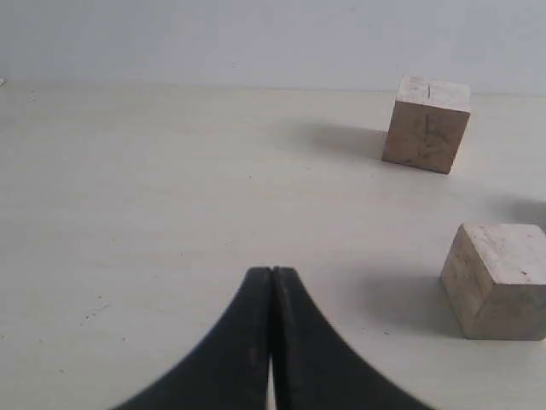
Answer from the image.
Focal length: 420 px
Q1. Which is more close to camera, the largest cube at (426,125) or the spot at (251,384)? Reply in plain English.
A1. The largest cube at (426,125) and the spot at (251,384) differ in depth, and the closer of them is the spot at (251,384).

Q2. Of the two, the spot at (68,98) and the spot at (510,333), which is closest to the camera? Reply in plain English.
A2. Of the spot at (510,333) and the spot at (68,98), the one nearer the lens is the spot at (510,333).

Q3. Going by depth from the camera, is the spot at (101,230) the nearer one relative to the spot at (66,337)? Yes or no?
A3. no

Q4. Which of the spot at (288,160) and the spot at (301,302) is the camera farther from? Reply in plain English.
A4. In terms of distance to the camera, between the spot at (288,160) and the spot at (301,302) the larger belongs to the spot at (288,160).

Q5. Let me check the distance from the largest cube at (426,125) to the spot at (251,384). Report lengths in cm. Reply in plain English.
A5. The direct distance between the largest cube at (426,125) and the spot at (251,384) works out to 43.6 cm.

